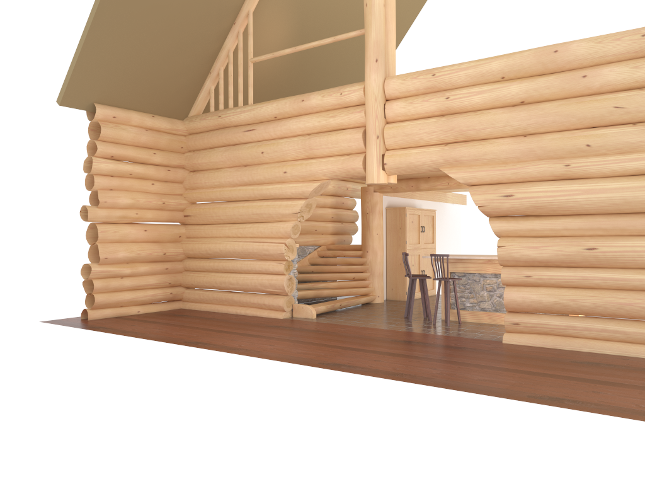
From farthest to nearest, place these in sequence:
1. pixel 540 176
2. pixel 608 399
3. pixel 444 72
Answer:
pixel 444 72, pixel 540 176, pixel 608 399

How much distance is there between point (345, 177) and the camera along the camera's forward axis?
10.5 m

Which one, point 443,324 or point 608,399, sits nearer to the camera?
point 608,399

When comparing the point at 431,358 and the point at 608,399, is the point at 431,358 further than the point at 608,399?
Yes

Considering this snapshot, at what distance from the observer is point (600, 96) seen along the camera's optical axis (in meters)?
7.91

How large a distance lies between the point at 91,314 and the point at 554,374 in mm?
8756

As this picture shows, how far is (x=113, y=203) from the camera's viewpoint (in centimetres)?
1158

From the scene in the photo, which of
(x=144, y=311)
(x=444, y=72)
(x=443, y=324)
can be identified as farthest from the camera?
(x=144, y=311)

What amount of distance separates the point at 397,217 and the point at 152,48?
7037 mm

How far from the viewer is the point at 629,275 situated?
7.66 metres

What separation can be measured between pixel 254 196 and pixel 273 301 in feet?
7.37

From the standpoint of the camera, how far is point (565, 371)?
676 cm

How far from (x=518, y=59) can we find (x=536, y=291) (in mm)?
3538

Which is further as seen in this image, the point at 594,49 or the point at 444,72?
the point at 444,72

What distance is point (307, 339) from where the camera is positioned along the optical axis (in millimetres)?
8994

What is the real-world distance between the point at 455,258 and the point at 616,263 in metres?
3.34

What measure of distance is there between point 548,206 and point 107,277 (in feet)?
28.1

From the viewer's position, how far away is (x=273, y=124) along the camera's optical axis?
11.5 metres

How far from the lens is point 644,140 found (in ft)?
24.7

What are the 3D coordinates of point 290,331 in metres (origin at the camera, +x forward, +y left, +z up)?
(9.73, 0.55, -1.56)

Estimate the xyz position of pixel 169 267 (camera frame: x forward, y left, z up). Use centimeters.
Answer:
(1278, 349, -58)

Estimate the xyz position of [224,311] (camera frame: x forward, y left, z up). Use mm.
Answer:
(12213, 2141, -1522)

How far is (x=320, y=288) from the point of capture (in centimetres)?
1309
